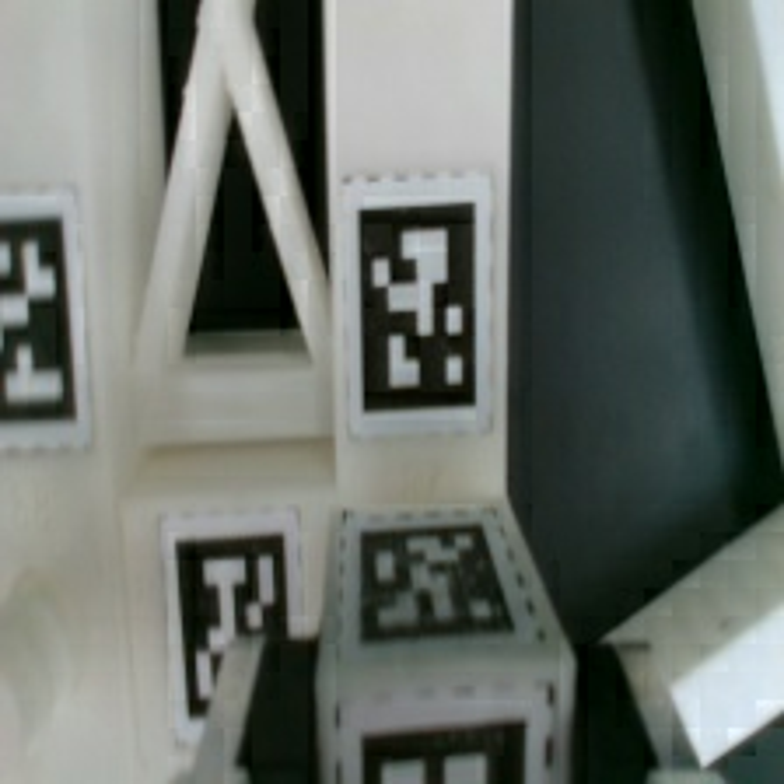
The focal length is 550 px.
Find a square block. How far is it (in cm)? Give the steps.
Location: (414, 271)
Edge pixels: (348, 307), (488, 304)
Apparent size = √((488 - 348)² + (307 - 304)²) = 140 px
Physical size ≈ 2.3 cm
Distance = focal length · physical size / apparent size = 550 · 2.3 / 140 = 9.0 cm
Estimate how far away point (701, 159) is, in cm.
18.5
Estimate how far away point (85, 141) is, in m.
0.091
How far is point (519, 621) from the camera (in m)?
0.066
